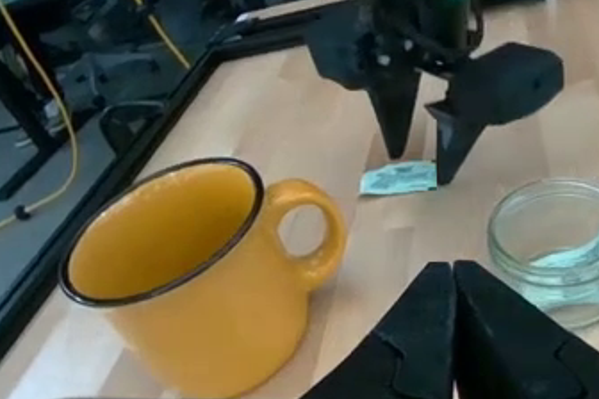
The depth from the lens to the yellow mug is 348 mm.
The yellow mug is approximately 133 mm in width.
